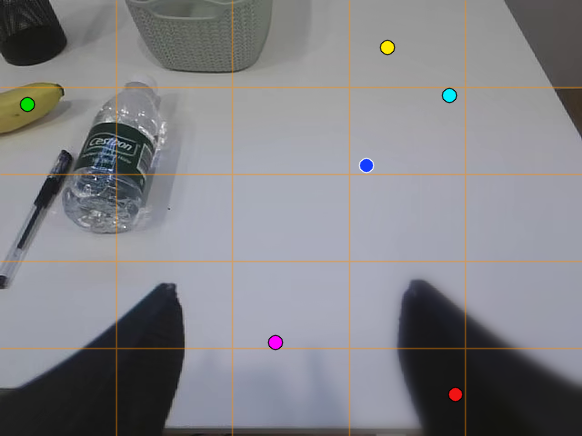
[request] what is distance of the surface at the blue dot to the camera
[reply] roughly 434 mm
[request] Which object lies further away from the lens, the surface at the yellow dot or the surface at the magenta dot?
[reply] the surface at the yellow dot
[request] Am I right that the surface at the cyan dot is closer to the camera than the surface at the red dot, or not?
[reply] nope
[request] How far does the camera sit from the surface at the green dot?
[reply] roughly 460 mm
